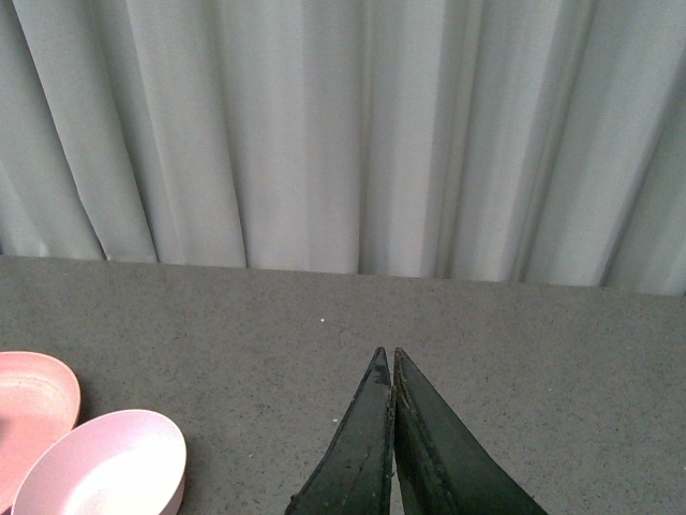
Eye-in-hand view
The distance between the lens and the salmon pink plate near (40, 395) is 0.441m.
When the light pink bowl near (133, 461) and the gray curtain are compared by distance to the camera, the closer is the light pink bowl.
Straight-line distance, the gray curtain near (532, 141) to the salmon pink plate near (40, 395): 0.643m.
